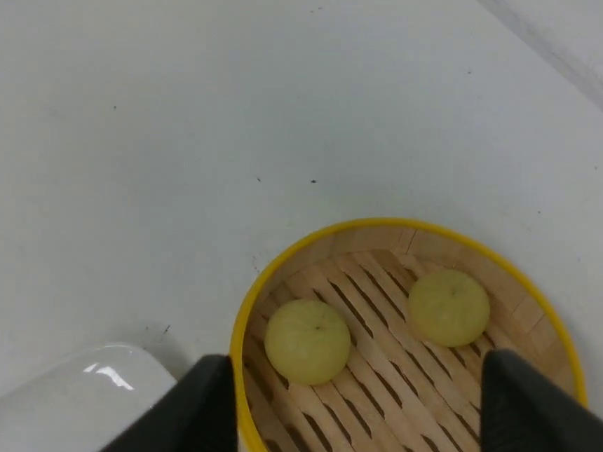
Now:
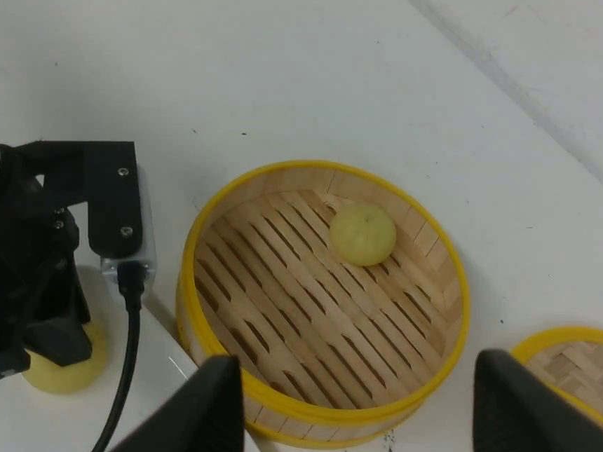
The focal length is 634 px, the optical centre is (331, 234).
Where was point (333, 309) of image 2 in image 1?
[411, 401]
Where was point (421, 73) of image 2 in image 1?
[519, 106]
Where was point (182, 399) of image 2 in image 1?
on the gripper
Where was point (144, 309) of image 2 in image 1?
hidden
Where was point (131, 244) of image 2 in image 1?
moved
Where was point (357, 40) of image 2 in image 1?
[445, 72]
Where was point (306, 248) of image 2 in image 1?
[379, 322]
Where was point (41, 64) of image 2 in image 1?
[99, 109]
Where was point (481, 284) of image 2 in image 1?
[597, 366]
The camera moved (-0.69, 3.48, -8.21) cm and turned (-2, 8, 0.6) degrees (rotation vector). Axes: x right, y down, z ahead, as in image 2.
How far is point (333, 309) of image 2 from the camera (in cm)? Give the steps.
Match in image 1: (411, 401)
Lens distortion: small
Corrected for the turn = (411, 401) rotated by (2, -8, -0.6) degrees = (323, 376)
Disparity in y = 376 − 309 = 67 px
Pixels from centre = 376 − 234 = 142 px
Depth = (focal length × move down − pixels from centre × move ahead) ÷ disparity = (634 × 3.48 − 142 × (-8.21)) ÷ 67 = (2206.32 − (-1165.82)) ÷ 67 = 3372.14 ÷ 67 = 50.3 cm
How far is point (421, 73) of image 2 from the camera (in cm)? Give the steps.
Match in image 1: (519, 106)
Lens distortion: small
Corrected for the turn = (519, 106) rotated by (2, -8, -0.6) degrees = (426, 86)
Disparity in y = 86 − 73 = 13 px
Pixels from centre = 86 − 234 = -148 px
Depth = (focal length × move down − pixels from centre × move ahead) ÷ disparity = (634 × 3.48 − (-148) × (-8.21)) ÷ 13 = (2206.32 − 1215.08) ÷ 13 = 991.24 ÷ 13 = 76.2 cm
